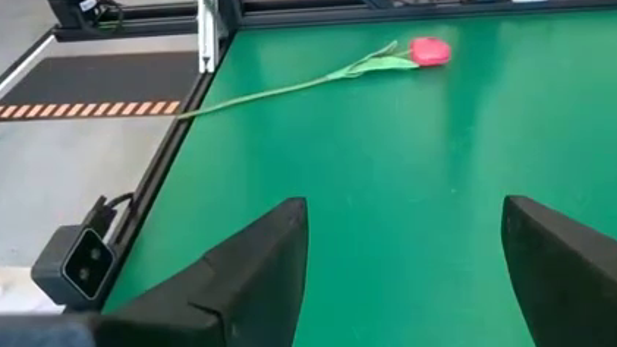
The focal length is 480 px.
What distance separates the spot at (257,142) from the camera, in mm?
Roughly 513 mm.
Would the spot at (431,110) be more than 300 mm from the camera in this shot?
Yep.
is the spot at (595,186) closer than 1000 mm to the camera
Yep.
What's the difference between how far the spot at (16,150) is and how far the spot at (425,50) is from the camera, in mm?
Roughly 1584 mm.
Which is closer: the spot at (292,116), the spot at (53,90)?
The spot at (292,116).
